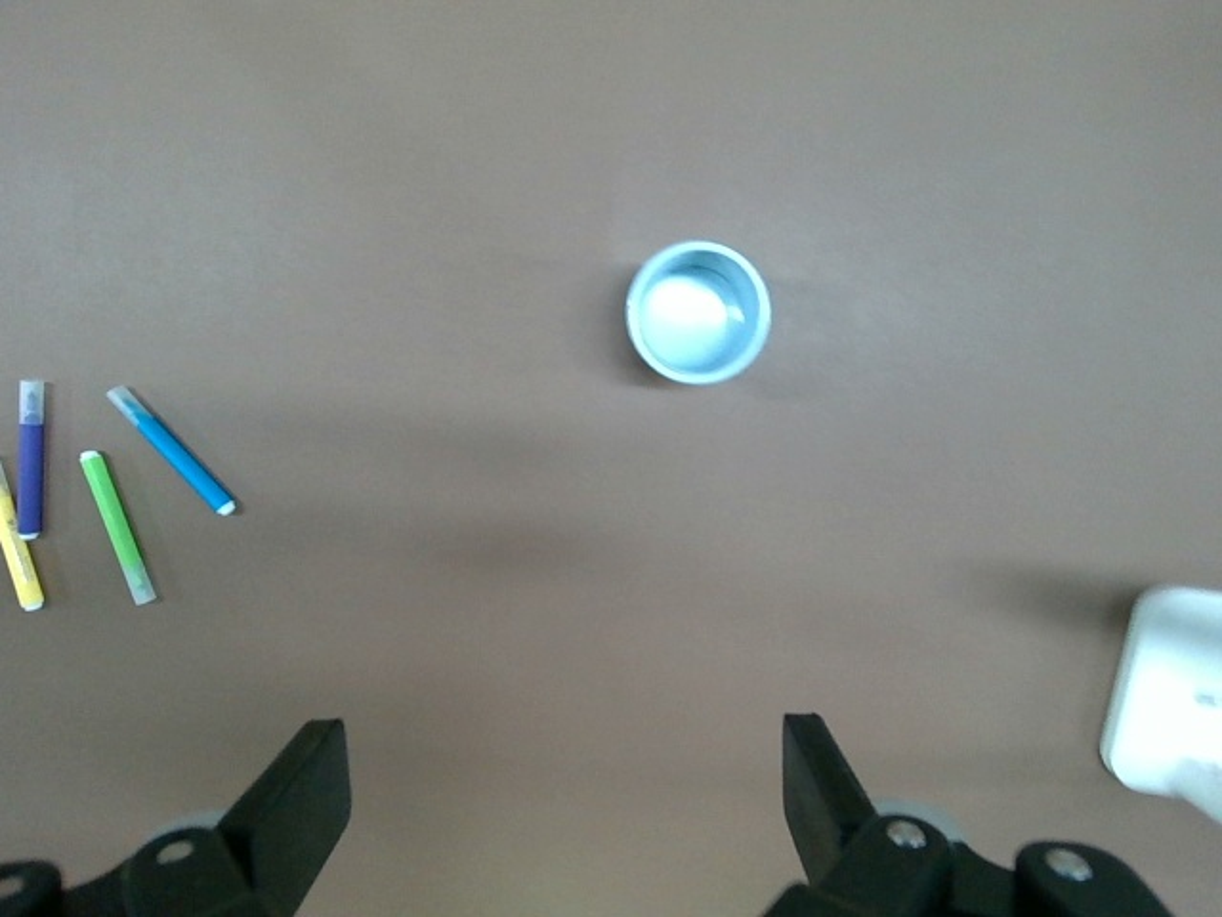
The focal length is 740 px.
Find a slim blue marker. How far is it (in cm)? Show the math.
Pixel: (149, 428)
Edges: (113, 389), (232, 513)
Size in the image = √((232 - 113)² + (513 - 389)²) = 172 px
Physical size ≈ 13.7 cm
Depth = focal length · physical size / size in the image = 740 · 13.7 / 172 = 58.9 cm
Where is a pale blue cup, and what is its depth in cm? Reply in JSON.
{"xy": [697, 297], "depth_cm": 55.8}
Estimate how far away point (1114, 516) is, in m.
0.58
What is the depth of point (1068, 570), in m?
0.58
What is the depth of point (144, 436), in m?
0.60
